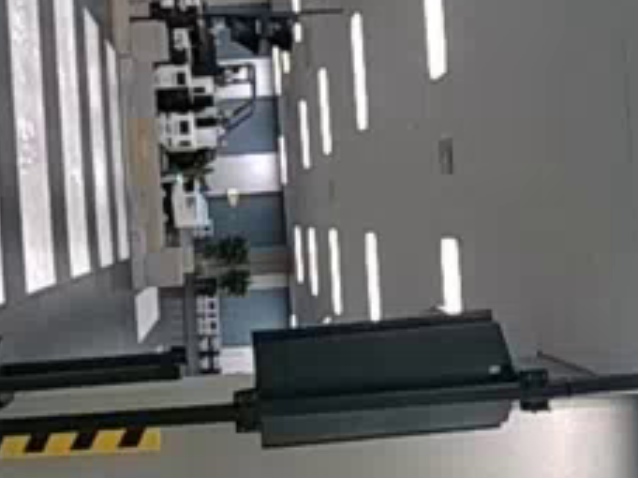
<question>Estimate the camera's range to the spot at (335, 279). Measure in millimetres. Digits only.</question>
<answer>8672</answer>
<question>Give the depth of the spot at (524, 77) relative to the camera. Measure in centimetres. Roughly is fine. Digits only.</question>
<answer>331</answer>
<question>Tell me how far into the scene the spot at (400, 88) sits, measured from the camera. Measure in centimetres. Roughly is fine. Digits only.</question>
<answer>528</answer>
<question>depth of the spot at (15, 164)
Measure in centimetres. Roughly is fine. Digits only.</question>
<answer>295</answer>
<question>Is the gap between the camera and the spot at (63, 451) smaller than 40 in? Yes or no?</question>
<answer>no</answer>
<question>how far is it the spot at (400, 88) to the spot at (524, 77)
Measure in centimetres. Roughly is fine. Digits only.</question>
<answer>205</answer>
